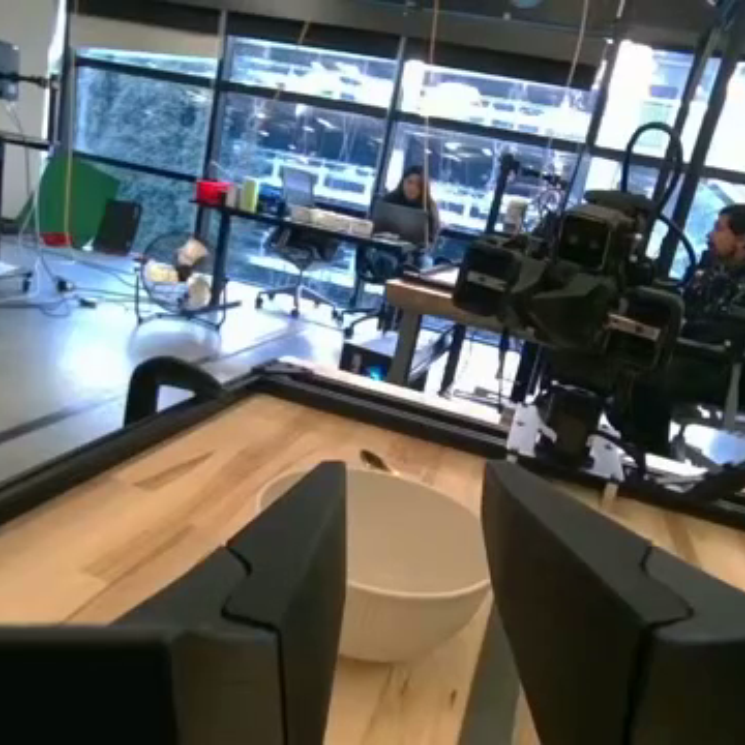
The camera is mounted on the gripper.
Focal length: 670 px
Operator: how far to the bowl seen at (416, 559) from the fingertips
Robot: 36.5 centimetres.
